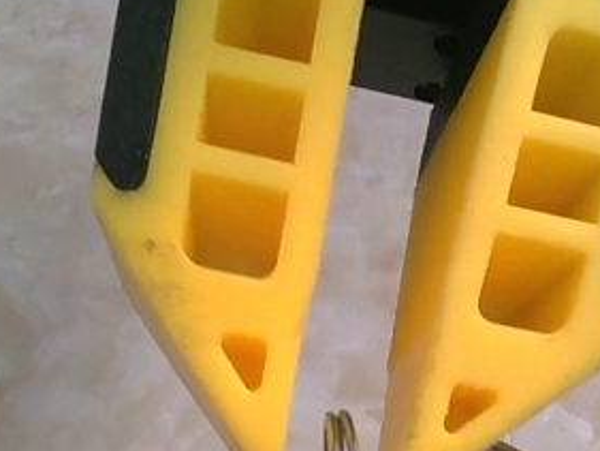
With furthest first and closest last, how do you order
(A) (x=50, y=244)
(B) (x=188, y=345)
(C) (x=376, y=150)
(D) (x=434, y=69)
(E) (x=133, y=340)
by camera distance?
(C) (x=376, y=150) → (A) (x=50, y=244) → (E) (x=133, y=340) → (D) (x=434, y=69) → (B) (x=188, y=345)

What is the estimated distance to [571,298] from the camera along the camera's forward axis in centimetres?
9.3

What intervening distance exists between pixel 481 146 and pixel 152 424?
322mm

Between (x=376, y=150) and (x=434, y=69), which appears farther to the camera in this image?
(x=376, y=150)

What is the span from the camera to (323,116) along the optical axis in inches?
3.65

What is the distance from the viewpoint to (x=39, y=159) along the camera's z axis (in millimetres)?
531

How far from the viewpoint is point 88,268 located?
46.1 cm

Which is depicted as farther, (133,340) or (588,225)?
(133,340)

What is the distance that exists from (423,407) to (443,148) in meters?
0.043

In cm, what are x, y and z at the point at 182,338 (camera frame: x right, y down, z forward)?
(-1.3, 1.2, 9.1)

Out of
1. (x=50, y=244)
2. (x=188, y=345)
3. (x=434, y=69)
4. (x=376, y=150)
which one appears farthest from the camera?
(x=376, y=150)

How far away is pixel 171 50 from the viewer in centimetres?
9.3

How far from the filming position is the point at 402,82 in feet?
0.500

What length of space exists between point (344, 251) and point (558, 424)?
150 mm

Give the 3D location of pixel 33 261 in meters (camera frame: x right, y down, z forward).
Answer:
(-0.146, 0.021, 0.465)

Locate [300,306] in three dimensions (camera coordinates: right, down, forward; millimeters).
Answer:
(0, 9, 92)

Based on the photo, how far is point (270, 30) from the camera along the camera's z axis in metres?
0.101

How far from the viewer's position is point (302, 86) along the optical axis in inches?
3.65

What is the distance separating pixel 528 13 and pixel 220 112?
3.6cm

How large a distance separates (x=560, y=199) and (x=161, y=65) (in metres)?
0.049

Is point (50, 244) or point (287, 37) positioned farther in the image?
point (50, 244)

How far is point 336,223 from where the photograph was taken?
1.583ft
